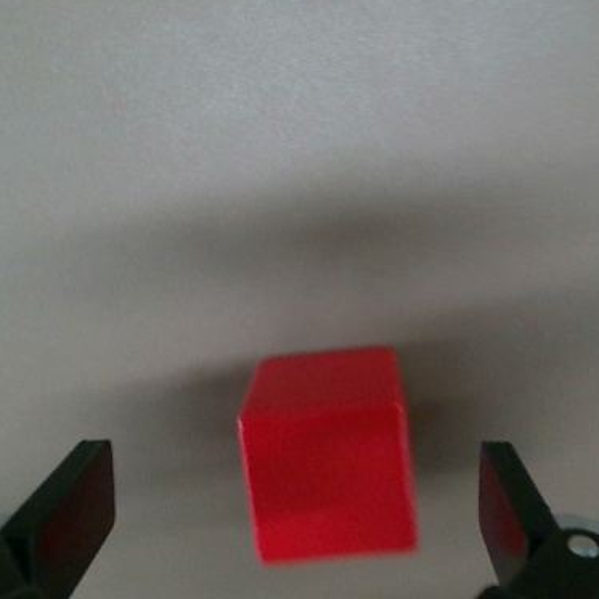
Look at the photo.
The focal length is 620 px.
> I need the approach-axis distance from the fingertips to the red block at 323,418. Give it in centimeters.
1.6 centimeters
